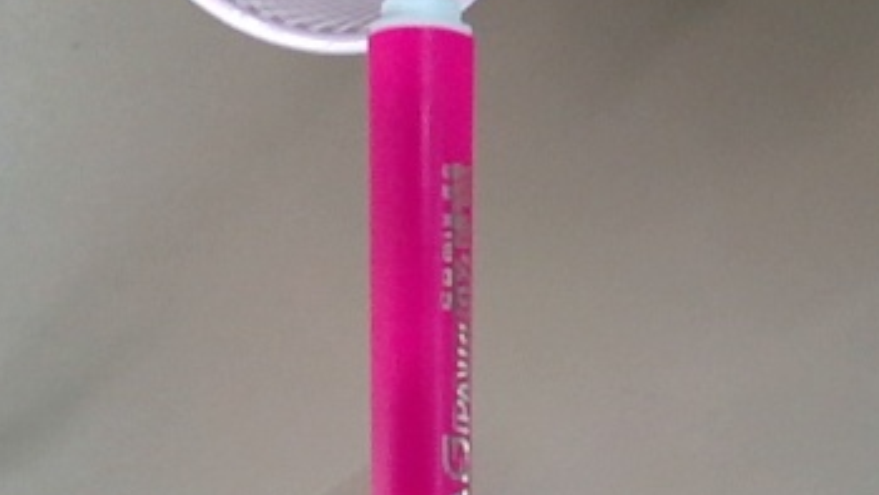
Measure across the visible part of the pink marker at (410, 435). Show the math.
True span ≈ 1.4 cm
Opposite edges: (372, 435), (470, 435)
Span in pixels = 470 - 372 = 98 px
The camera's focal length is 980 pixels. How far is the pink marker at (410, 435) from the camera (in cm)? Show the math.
Distance from the camera = focal length × true span / span in pixels = 980 × 1.4 / 98 = 14.0 cm
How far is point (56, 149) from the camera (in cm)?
38.9
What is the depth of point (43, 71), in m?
0.360
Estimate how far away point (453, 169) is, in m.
0.131
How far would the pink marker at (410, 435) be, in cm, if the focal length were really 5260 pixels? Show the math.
Distance from the camera = focal length × true span / span in pixels = 5260 × 1.4 / 98 = 75.1 cm
